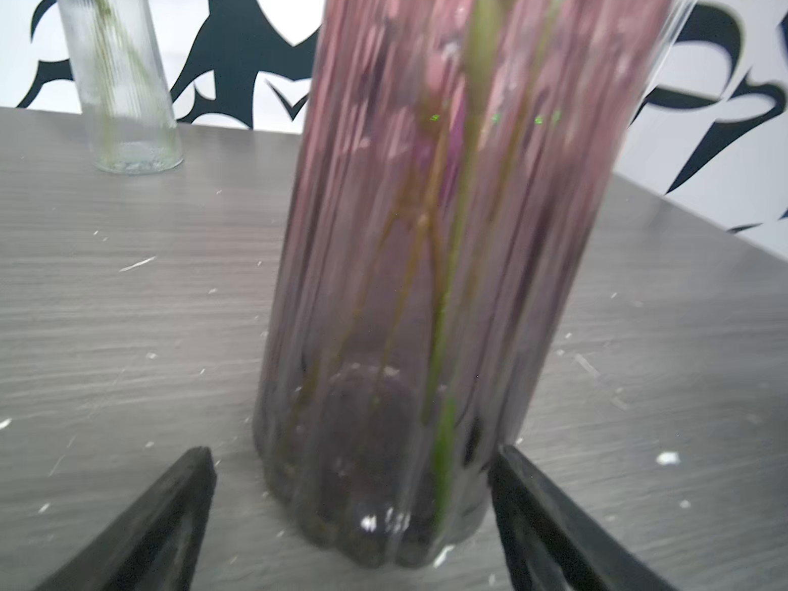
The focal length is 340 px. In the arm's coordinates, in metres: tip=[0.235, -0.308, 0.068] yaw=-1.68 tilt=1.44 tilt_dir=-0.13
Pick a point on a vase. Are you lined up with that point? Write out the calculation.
Vase: pixel (108, 26)
Going straight down, the gripper lands at: (318, 558)
Offset right in the picture ~ -0.222 m
Offset up in the picture ~ 0.316 m
Picture right, in the arm's axes = (cos(yaw), sin(yaw)) = (cos(-1.68), sin(-1.68)) = (-0.109, -0.994)
Picture up, in the arm's axes = (-sin(yaw), cos(yaw)) = (0.994, -0.109)
Move = offset right * picture right + offset up * picture up = -0.222 * (-0.109, -0.994) + 0.316 * (0.994, -0.109) = (0.338, 0.186) m
New position = tip + move = (0.235, -0.308) + (0.338, 0.186) = (0.573, -0.122) m
Length of the move = sqrt(0.338**2 + 0.186**2) = 0.386 m
Lined up (within 0.02 m)? 0.386 >= 0.02, so no
